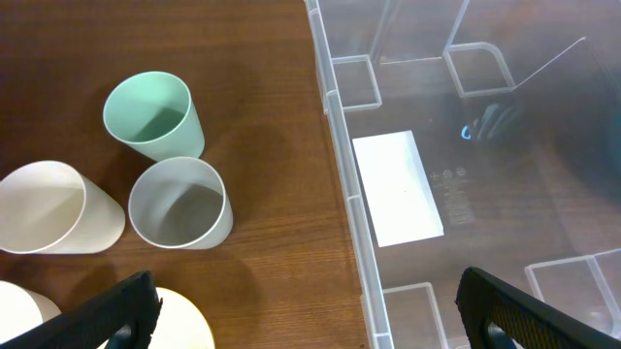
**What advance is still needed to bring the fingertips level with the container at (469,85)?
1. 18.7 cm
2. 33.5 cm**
2

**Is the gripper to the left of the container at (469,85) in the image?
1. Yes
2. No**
1

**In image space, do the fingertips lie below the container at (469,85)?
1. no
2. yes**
2

